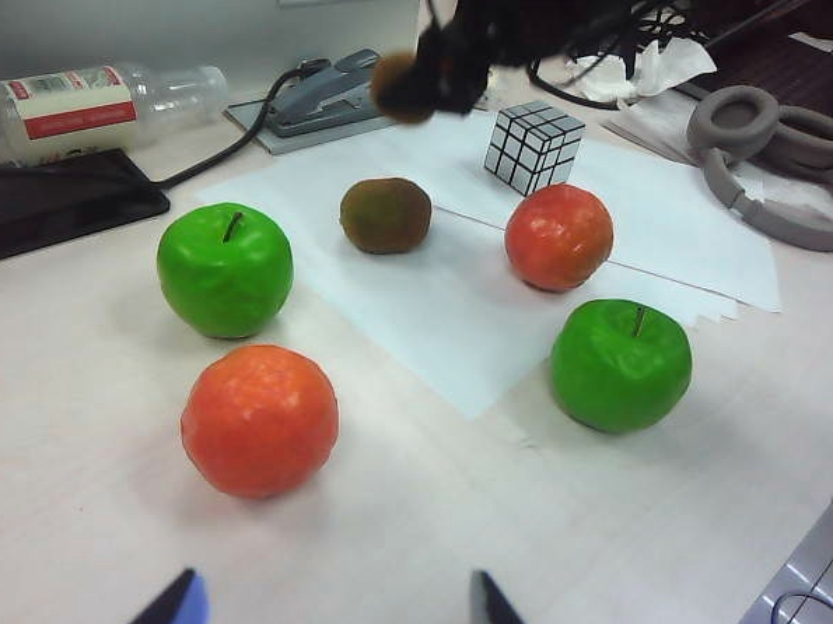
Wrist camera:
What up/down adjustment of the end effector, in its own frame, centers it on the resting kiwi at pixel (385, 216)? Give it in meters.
down by 0.075 m

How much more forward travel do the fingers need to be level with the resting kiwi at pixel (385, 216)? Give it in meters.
0.380 m

